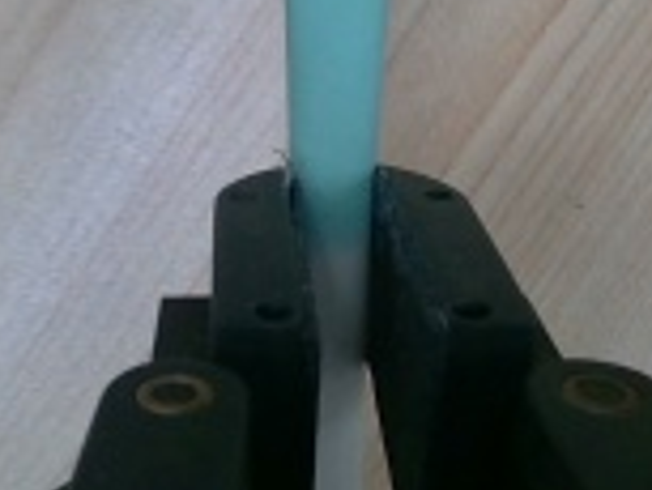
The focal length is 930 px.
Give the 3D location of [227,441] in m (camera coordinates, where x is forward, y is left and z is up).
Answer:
(0.067, 0.007, -0.014)

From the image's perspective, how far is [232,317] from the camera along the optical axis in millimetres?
78

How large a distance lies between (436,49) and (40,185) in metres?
0.068

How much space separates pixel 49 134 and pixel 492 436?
9.7cm

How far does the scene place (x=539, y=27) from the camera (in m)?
0.150

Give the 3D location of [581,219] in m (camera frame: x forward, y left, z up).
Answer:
(0.151, -0.040, 0.004)

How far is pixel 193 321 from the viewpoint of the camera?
3.62 inches

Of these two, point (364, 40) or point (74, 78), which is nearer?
point (364, 40)

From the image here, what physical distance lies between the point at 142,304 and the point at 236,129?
32mm

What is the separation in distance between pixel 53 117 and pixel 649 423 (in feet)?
0.357

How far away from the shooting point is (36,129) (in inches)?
5.85

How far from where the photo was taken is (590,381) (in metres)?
0.077

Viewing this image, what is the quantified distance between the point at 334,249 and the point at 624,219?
6.4cm

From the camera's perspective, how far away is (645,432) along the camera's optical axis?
0.070 meters

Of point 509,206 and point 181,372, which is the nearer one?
point 181,372

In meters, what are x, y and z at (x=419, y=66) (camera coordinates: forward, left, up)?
(0.150, -0.015, 0.029)

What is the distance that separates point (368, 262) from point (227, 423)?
0.145 feet

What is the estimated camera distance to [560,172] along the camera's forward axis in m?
0.151

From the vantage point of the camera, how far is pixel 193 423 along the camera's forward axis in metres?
0.069

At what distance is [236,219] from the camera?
96 millimetres

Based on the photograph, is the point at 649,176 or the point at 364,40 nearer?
the point at 364,40
